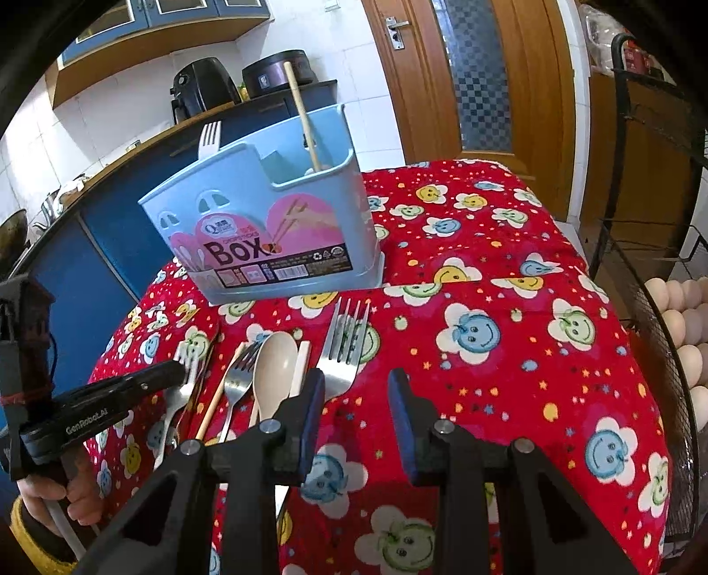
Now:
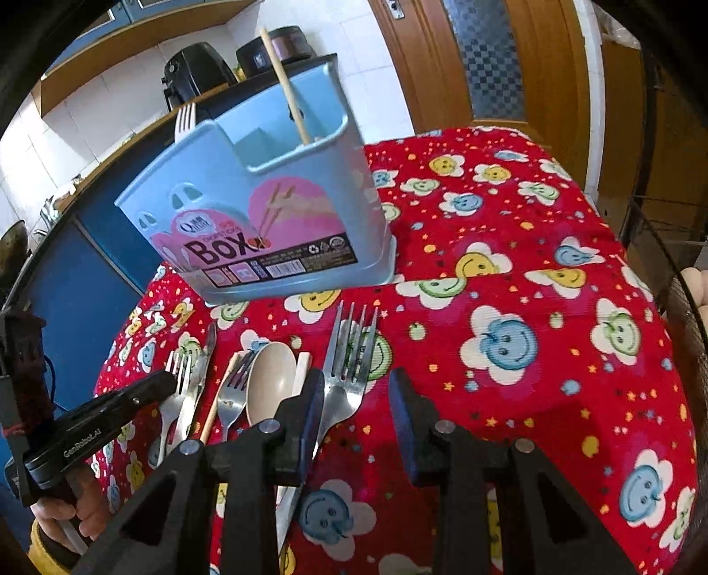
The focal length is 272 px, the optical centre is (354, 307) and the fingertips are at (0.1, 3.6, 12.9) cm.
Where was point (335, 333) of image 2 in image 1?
[332, 325]
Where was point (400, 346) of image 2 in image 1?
[386, 334]
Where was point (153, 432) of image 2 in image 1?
[152, 417]
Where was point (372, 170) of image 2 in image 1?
[367, 195]
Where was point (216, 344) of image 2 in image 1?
[221, 338]
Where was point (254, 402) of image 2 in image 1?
[259, 382]
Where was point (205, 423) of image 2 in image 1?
[210, 403]
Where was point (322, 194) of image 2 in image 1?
[330, 211]
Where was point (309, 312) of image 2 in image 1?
[310, 309]
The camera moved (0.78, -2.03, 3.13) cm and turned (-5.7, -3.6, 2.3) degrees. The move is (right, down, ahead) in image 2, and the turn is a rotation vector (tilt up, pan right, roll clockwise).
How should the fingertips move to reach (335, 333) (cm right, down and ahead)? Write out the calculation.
Same point in image 1: (332, 325)
Lens distortion: small
With the camera's turn undone = (332, 325) rotated by (5.7, 3.6, -2.3) degrees = (349, 298)
Shift in y = 298 − 333 = -35 px
Pixels from centre = 298 − 307 = -9 px
Depth = (focal length × move down − pixels from centre × move ahead) / shift = (272 × (-2.03) − (-9) × 3.13) / (-35) = (-552.16 − (-28.17)) / (-35) = -523.99 / (-35) = 15.0 cm
Right of the camera = (x − centre x) × depth / focal length = (335 − 354) × 15.0 / 272 = -1.0 cm
Down from the camera = (y − centre y) × depth / focal length = (333 − 307) × 15.0 / 272 = 1.4 cm
From the fingertips = (right, down, depth) − fingertips = (-1.0, 1.4, 15.0) − (0.1, 3.6, 12.9) = (-1.1, -2.2, 2.1) cm
Between the fingers? no
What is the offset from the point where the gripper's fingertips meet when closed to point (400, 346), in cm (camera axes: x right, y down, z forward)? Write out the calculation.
Same point in image 1: (386, 334)
Lens distortion: small
With the camera's turn undone = (386, 334) rotated by (5.7, 3.6, -2.3) degrees = (404, 305)
Shift in y = 305 − 346 = -41 px
Pixels from centre = 305 − 307 = -2 px
Depth = (focal length × move down − pixels from centre × move ahead) / shift = (272 × (-2.03) − (-2) × 3.13) / (-41) = (-552.16 − (-6.26)) / (-41) = -545.9 / (-41) = 13.3 cm
Right of the camera = (x − centre x) × depth / focal length = (400 − 354) × 13.3 / 272 = 2.2 cm
Down from the camera = (y − centre y) × depth / focal length = (346 − 307) × 13.3 / 272 = 1.9 cm
From the fingertips = (right, down, depth) − fingertips = (2.2, 1.9, 13.3) − (0.1, 3.6, 12.9) = (2.1, -1.7, 0.4) cm
Between the fingers? maybe
